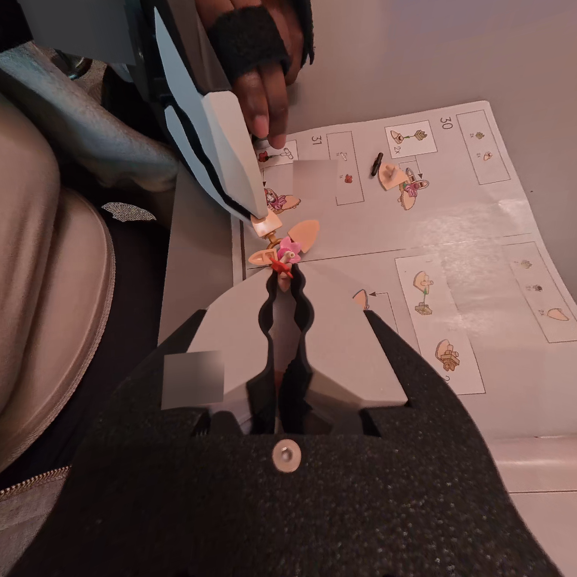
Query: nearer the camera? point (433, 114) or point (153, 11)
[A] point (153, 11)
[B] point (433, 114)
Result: [A] point (153, 11)
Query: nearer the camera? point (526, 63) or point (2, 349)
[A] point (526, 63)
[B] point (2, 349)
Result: [B] point (2, 349)
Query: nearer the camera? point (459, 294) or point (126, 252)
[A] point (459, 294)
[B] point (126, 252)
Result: [A] point (459, 294)
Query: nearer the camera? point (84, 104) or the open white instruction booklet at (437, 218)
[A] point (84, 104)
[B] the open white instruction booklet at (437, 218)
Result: [B] the open white instruction booklet at (437, 218)
